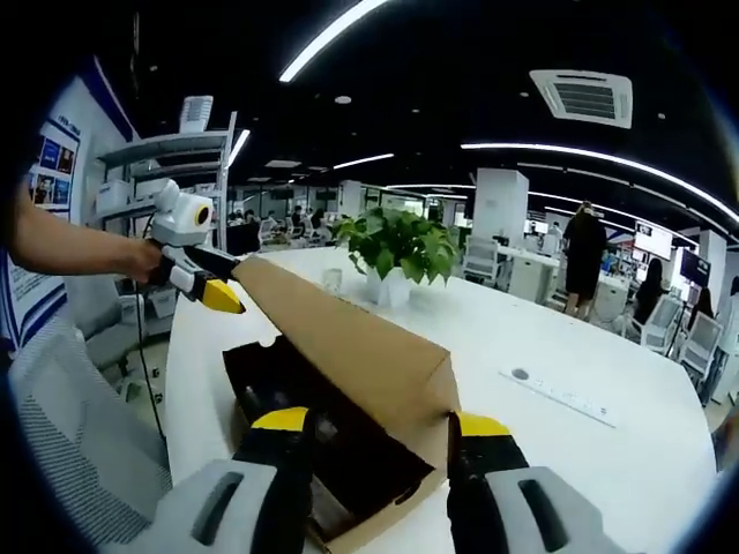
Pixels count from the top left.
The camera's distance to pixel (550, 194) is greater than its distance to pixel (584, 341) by 419cm.
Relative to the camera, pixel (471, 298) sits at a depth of 90cm.
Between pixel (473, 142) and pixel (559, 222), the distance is 359cm.
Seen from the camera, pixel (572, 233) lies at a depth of 197cm.
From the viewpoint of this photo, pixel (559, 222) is 502cm away.
